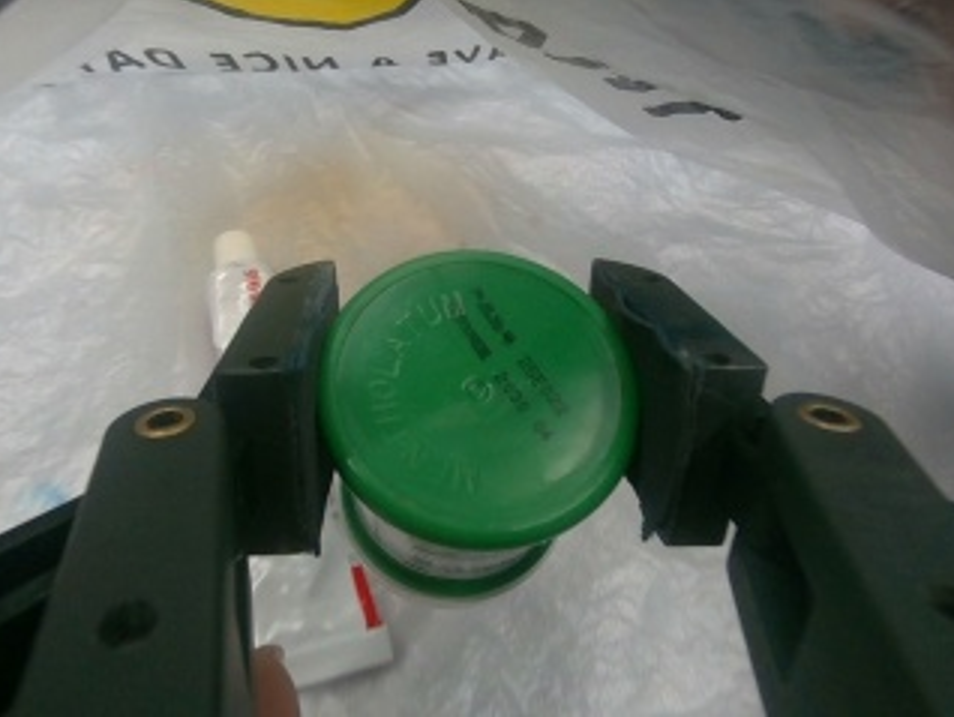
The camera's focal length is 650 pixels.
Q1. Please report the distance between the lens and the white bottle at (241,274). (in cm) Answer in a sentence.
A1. From the lens, the white bottle at (241,274) is about 19.1 cm away.

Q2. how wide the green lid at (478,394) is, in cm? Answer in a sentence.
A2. The span of the green lid at (478,394) from edge to edge is 3.6 cm.

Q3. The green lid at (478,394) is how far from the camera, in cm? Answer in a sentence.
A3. From where the picture was taken, the green lid at (478,394) is about 7.2 cm away.

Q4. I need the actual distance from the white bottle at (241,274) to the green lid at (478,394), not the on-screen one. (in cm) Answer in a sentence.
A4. The white bottle at (241,274) and the green lid at (478,394) sit about 13.7 cm from each other.

